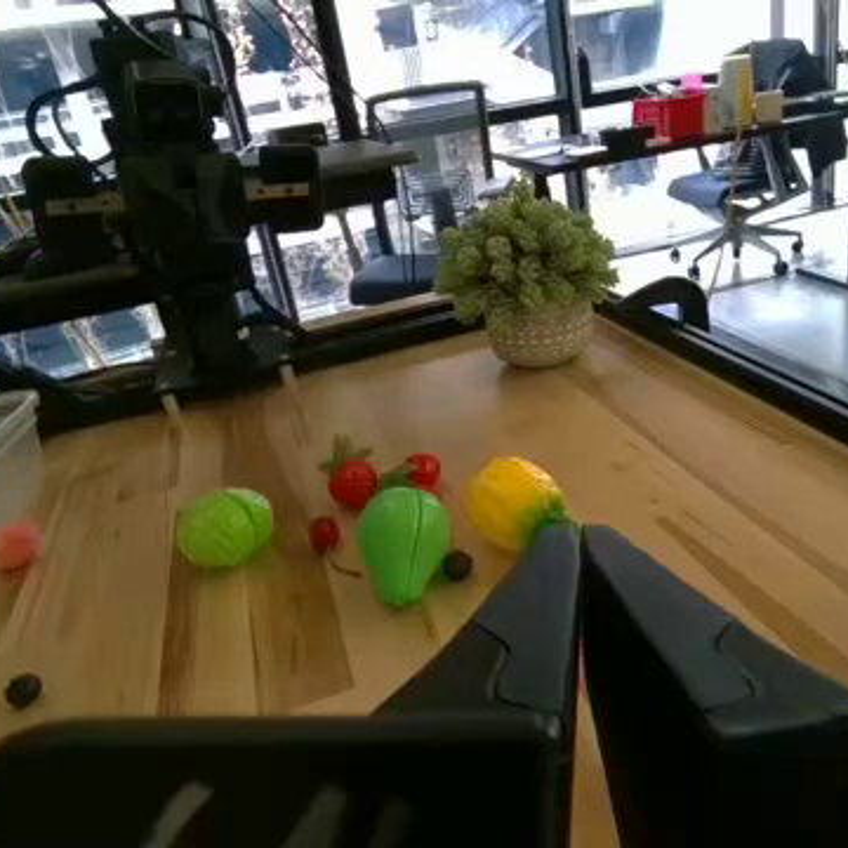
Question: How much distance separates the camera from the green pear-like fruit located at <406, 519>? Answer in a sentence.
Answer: The distance between the lens and the green pear-like fruit located at <406, 519> is 39.7 centimeters.

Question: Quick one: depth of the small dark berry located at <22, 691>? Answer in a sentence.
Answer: Measured from the camera, the small dark berry located at <22, 691> is 36.6 centimeters away.

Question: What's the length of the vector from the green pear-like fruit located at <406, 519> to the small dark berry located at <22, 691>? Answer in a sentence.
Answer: The small dark berry located at <22, 691> lies at a distance from the green pear-like fruit located at <406, 519> of about 20.1 centimeters.

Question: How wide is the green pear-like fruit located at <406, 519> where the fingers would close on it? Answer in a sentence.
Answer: A grasp on the green pear-like fruit located at <406, 519> requires a jaw opening of about 4.9 centimeters.

